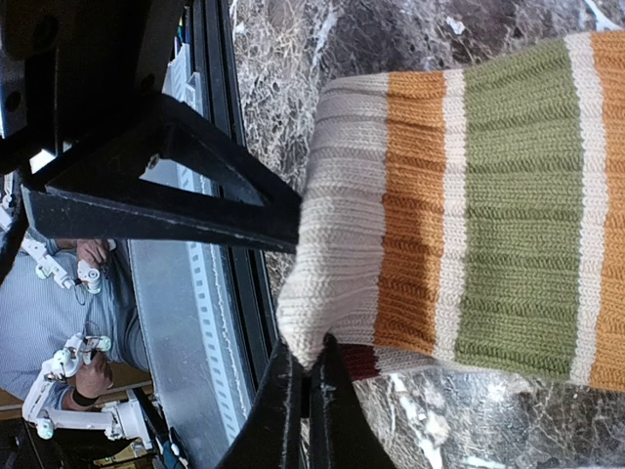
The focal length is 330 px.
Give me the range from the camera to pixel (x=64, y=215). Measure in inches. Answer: 2.6 in
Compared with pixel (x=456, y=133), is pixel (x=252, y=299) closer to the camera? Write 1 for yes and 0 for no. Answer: 0
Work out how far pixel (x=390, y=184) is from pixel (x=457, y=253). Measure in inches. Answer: 1.0 in
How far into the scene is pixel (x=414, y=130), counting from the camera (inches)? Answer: 3.3 in
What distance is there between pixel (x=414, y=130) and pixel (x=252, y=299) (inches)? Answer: 5.9 in
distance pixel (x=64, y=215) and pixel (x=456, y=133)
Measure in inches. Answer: 4.0 in
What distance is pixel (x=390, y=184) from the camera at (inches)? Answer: 3.3 in
